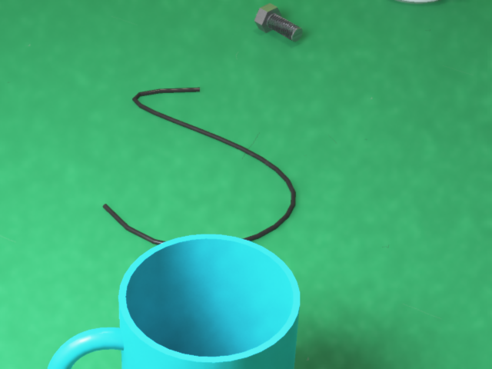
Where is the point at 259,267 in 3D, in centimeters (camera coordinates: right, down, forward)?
(0.6, 4.0, 57.2)

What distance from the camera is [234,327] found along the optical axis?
607 millimetres

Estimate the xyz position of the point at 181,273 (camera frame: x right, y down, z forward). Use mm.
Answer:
(-31, 43, 582)

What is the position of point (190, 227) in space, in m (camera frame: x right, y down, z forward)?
(-0.034, 0.026, 0.735)

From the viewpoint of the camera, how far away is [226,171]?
0.779 meters

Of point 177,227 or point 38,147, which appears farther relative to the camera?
point 38,147

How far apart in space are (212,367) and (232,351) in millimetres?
107

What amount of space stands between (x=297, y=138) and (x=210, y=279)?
0.240 metres

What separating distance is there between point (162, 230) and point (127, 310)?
181 millimetres

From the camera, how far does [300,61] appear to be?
88.3 cm

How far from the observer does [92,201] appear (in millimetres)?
751

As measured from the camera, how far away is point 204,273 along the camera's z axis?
58.6cm

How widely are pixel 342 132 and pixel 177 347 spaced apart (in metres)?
0.256

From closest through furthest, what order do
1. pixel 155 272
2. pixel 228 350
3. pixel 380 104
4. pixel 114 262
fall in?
pixel 155 272, pixel 228 350, pixel 114 262, pixel 380 104

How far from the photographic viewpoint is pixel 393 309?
686mm

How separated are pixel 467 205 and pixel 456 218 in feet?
0.053

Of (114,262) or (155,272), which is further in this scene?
(114,262)

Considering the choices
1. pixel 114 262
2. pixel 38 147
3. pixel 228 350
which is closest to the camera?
pixel 228 350

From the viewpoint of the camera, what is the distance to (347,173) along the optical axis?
2.567 feet

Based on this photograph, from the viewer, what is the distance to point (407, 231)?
2.426 ft

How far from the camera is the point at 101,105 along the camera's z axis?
0.831 meters

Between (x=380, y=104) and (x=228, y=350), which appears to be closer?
(x=228, y=350)

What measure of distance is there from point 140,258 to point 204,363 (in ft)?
0.233
